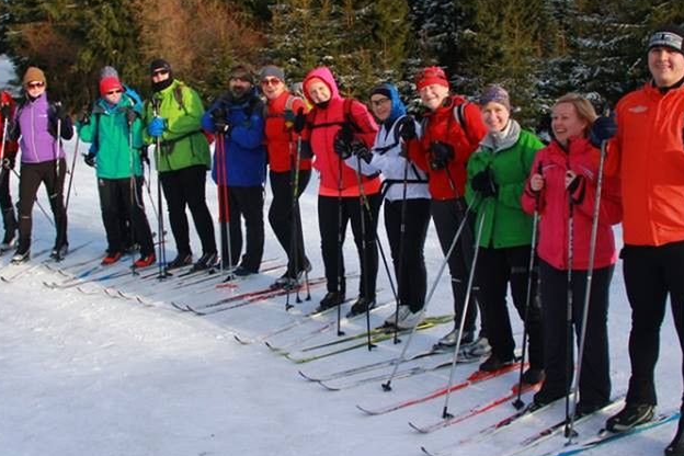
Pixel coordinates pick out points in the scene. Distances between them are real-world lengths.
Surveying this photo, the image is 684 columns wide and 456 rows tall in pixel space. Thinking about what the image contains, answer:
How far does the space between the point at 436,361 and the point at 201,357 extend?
1703mm

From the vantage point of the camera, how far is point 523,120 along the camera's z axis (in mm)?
27571

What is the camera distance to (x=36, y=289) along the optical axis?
751 centimetres

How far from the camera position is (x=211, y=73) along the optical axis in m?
26.4

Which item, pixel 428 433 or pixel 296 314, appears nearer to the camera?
pixel 428 433

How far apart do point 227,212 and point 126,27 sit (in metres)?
27.4

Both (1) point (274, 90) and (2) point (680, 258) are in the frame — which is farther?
(1) point (274, 90)

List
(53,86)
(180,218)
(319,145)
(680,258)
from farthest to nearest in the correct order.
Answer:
1. (53,86)
2. (180,218)
3. (319,145)
4. (680,258)

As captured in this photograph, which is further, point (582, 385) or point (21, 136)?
point (21, 136)

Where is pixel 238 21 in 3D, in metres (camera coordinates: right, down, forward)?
(-5.07, -10.13, 36.42)

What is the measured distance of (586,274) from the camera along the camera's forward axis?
172 inches

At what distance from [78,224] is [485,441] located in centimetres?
790

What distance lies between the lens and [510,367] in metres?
5.20

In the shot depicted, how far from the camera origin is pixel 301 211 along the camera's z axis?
11622mm

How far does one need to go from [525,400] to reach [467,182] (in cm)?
145

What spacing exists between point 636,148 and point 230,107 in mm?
4352

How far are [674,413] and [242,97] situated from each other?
4.69 metres

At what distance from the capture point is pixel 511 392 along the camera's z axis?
4829 mm

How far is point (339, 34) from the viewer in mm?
29120

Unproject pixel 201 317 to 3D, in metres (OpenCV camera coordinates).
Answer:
(-1.23, 0.78, 6.60)

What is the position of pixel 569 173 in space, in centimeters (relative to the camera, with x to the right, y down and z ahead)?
(126, -31, 433)

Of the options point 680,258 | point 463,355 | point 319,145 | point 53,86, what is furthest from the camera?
point 53,86

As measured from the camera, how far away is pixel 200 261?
812 cm
